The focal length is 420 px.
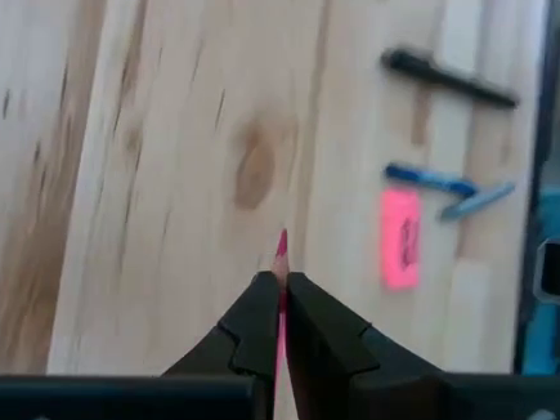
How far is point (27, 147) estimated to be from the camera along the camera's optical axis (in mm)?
117

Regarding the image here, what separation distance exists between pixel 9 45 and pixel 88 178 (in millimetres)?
43

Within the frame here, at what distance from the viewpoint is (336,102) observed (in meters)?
0.197

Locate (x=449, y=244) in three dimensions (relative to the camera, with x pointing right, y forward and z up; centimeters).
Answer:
(10.2, 25.9, -2.1)

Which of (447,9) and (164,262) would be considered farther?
(447,9)

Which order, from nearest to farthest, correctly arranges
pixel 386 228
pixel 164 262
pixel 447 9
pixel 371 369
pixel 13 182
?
pixel 371 369 → pixel 13 182 → pixel 164 262 → pixel 386 228 → pixel 447 9

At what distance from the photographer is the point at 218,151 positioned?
6.19 inches

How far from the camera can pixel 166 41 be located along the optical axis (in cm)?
14.4

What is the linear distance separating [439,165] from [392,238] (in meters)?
0.061

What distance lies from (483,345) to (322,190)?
18.3 centimetres

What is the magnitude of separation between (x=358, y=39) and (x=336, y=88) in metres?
0.030

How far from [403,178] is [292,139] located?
0.076m

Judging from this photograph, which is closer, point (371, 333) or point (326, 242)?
point (371, 333)

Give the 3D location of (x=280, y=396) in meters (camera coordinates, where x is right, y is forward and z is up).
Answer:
(0.000, 0.176, -0.080)

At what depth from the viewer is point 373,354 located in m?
0.065

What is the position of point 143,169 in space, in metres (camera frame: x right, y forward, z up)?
(-0.046, 0.139, 0.014)

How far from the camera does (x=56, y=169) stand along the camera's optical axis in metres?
0.121

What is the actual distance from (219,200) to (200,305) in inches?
1.58

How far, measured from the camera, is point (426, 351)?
245 mm

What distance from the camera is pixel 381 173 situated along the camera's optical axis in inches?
8.56

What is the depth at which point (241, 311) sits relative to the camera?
0.081 meters

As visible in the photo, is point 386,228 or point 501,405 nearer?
point 501,405

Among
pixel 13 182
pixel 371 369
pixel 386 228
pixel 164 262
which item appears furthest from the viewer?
pixel 386 228
